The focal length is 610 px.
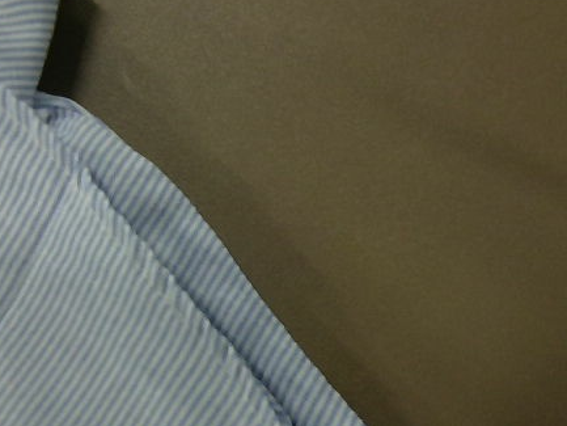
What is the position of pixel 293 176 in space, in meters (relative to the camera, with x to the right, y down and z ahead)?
(0.003, -0.010, 0.158)

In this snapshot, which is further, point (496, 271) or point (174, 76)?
point (174, 76)

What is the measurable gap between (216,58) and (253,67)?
1.1cm

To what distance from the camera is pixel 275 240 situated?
6.17 inches

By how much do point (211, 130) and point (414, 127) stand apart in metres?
0.053

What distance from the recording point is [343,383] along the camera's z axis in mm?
149

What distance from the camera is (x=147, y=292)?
15.0 centimetres

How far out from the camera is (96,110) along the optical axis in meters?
0.170

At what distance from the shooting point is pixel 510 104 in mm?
151

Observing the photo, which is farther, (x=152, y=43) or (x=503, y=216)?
(x=152, y=43)

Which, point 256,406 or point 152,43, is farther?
point 152,43

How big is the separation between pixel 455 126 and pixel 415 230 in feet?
0.091

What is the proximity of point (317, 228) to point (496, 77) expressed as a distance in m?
0.058

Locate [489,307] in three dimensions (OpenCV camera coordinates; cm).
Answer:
(5.0, 2.3, 14.6)

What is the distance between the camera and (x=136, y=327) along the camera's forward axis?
5.89 inches

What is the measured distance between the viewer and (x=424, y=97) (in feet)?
0.508

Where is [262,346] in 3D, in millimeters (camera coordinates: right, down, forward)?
(-5, 34, 152)

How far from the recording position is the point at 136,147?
0.547 feet

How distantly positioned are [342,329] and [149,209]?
5.9 centimetres

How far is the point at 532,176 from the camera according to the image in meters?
0.148
